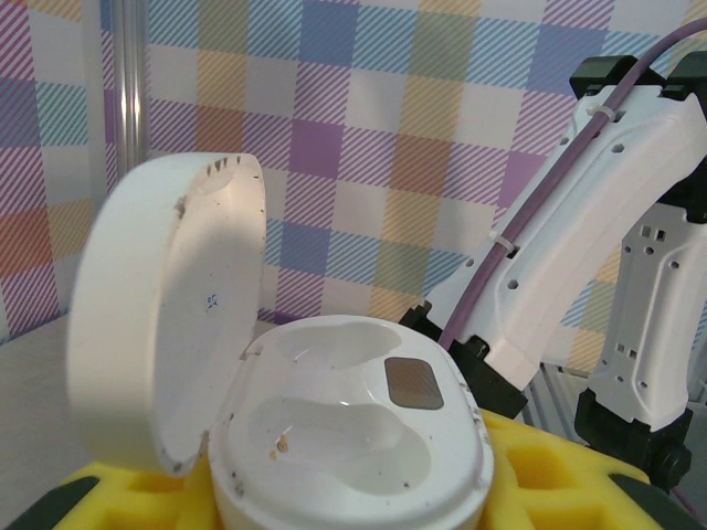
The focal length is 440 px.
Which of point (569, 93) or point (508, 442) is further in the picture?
point (569, 93)

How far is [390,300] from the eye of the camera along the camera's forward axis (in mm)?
774

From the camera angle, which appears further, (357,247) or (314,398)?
(357,247)

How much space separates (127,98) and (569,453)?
2.779 feet

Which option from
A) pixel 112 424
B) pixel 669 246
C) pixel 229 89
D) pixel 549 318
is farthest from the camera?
pixel 229 89

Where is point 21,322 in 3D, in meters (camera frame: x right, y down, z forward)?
(-0.485, 0.084, 0.639)

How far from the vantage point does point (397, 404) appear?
0.067m

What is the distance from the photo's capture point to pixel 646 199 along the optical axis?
23.7 cm

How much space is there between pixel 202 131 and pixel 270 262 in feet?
0.847

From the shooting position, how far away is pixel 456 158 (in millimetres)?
683

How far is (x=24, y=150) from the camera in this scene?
59.6 centimetres

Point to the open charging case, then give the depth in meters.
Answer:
(348,442), 0.063 meters

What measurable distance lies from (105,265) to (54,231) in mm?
754

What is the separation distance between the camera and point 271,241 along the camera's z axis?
0.792 meters

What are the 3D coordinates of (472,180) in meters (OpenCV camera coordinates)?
(0.198, -0.136, 0.688)

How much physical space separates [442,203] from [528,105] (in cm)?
19.1

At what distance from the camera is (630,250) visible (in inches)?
13.09

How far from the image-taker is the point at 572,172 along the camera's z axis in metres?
0.240
